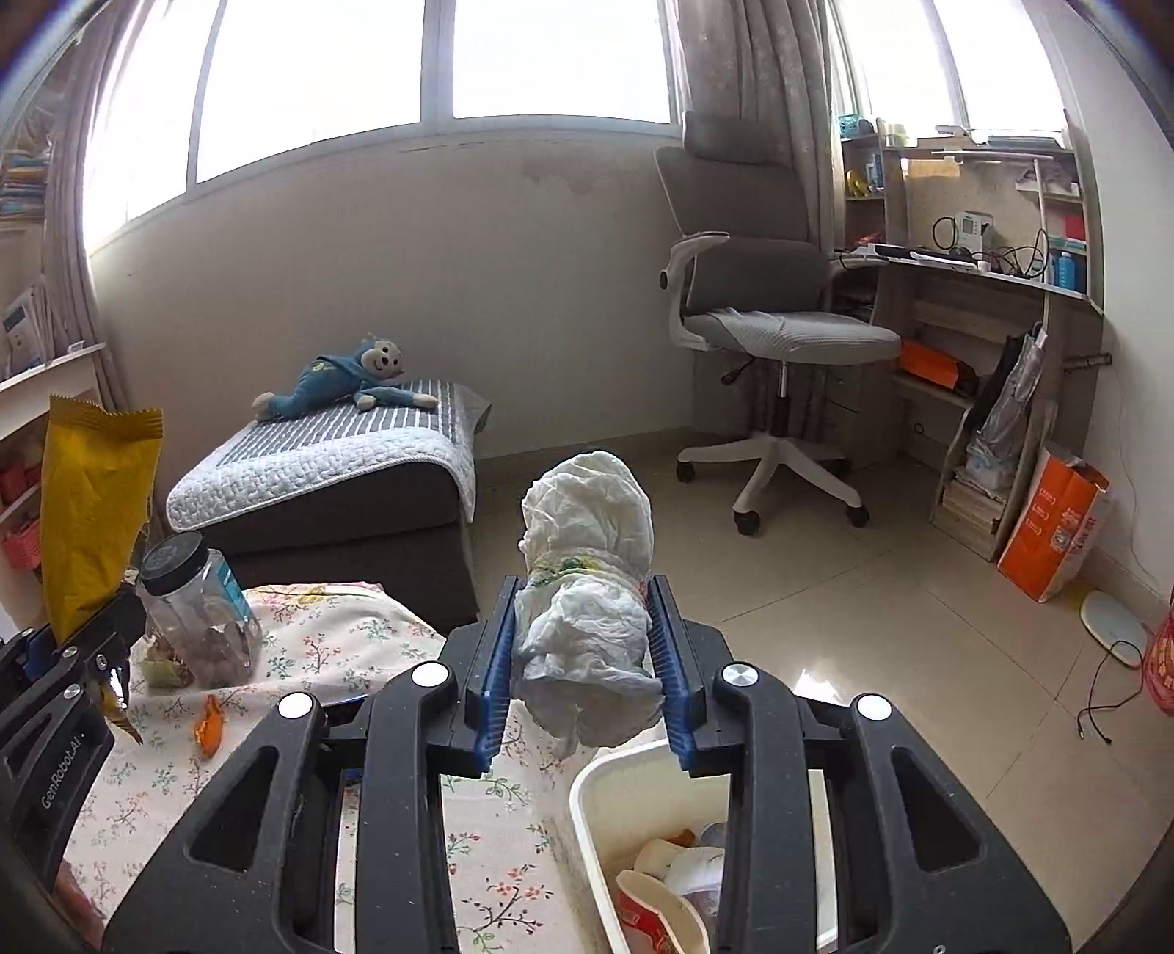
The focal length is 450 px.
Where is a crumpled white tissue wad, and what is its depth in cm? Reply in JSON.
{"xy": [588, 580], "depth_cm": 9.6}
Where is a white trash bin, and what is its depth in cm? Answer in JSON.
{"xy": [588, 800], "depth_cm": 28.6}
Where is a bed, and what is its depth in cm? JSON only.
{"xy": [331, 470], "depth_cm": 59.3}
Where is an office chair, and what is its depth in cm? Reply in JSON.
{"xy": [764, 323], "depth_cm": 83.7}
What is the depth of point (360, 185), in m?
0.901
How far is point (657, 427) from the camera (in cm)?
145.8
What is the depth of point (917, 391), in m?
1.134
